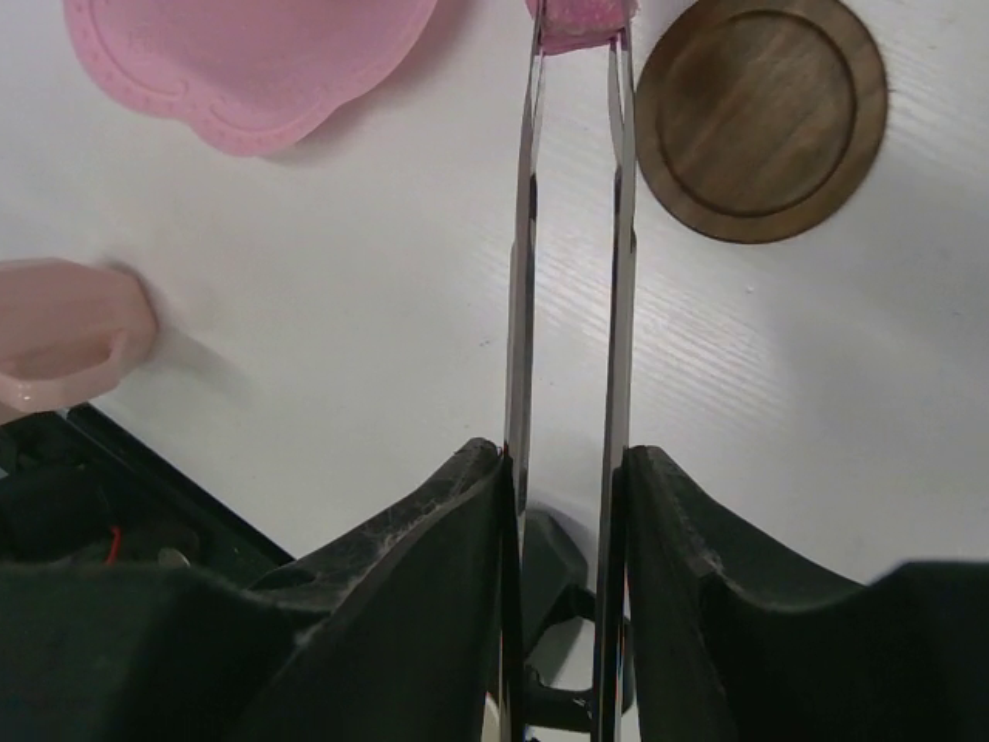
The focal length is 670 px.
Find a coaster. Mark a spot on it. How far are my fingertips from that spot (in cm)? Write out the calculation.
Where the fingertips would meet: at (564, 450), depth ≈ 14.9 cm
Coaster: at (761, 116), depth ≈ 23.6 cm
Ahead = object depth - fingertip depth = 23.6 - 14.9 = 8.7 cm
Right of the fingertips ≈ 6.8 cm
Down from the fingertips ≈ -10.8 cm
Straight-line distance = √(ahead² + right² + down²) = √(8.7² + 6.8² + (-10.8)²) = 15.4 cm
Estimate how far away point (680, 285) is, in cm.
27.0
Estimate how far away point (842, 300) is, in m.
0.248
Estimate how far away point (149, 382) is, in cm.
41.0
